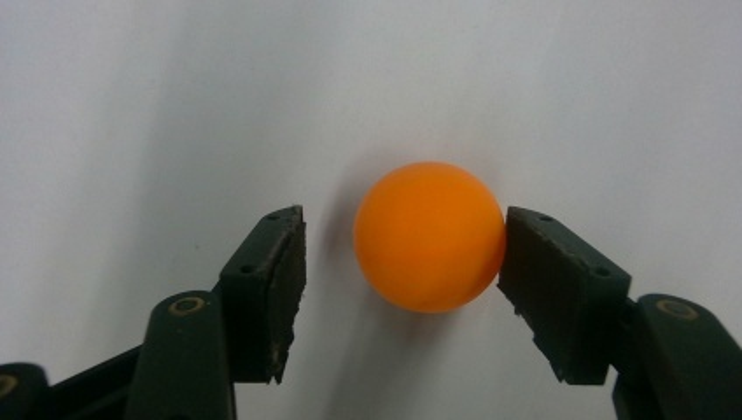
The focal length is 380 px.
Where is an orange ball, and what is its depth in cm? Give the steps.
Location: (429, 230)
Edges: (429, 163), (429, 312)
Apparent size = 312 - 163 = 149 px
Real size: about 3.8 cm
Distance from the camera = focal length * real size / apparent size = 380 * 3.8 / 149 = 9.7 cm
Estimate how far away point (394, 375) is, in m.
0.129
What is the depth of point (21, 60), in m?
0.132
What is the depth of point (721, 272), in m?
0.124
